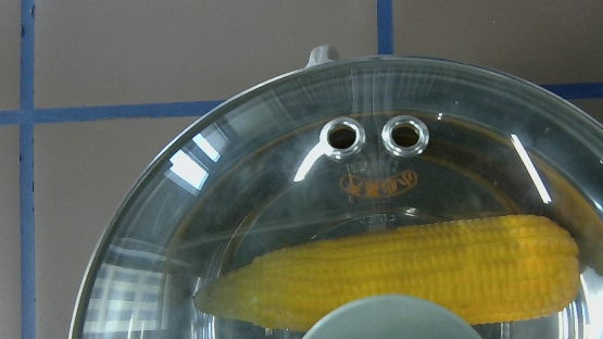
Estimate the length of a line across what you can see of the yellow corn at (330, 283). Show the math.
Actual span ≈ 17.2 cm
Opposite edges: (194, 296), (577, 261)
Apparent span = sqrt((577 - 194)^2 + (296 - 261)^2) = 385 px
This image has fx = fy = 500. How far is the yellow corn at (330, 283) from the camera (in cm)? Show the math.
Depth = focal length * actual span / apparent span = 500 * 17.2 / 385 = 22.3 cm
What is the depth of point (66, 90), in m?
0.335
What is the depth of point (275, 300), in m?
0.230
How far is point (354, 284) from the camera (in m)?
0.225
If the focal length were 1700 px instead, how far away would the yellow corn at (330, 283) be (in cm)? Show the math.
Depth = focal length * actual span / apparent span = 1700 * 17.2 / 385 = 75.9 cm
